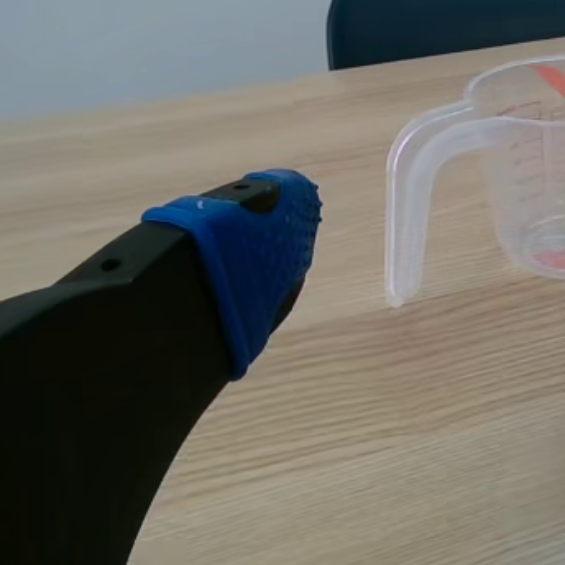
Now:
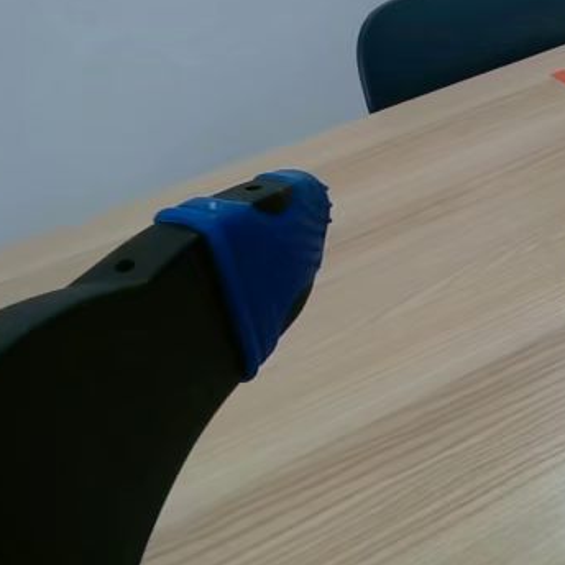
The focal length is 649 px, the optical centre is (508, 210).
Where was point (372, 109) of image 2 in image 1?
[332, 66]
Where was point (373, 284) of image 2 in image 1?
hidden
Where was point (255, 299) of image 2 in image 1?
on the gripper
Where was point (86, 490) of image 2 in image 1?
on the gripper
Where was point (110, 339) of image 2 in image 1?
on the gripper
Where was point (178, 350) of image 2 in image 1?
on the gripper
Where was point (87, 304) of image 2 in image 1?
on the gripper
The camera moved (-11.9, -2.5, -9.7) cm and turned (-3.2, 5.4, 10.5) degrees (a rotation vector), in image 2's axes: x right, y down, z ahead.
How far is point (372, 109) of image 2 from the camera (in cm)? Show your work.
Same point in image 1: (332, 66)
Lens distortion: small
Without the rotation = (332, 66) rotated by (3.2, -5.4, -10.5) degrees = (234, 64)
Parallax in x = 234 - 372 = -138 px
Pixels from centre = 234 - 508 = -274 px
Depth = (focal length * move right - pixels from centre * move ahead) / parallax = (649 * (-11.9) - (-274) * (-9.7)) / (-138) = (-7723.1 - 2657.8) / (-138) = -10380.9 / (-138) = 75.2 cm
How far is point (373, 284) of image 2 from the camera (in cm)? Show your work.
Same point in image 1: hidden, so can't triangulate
Depth ≈ 45.3 cm
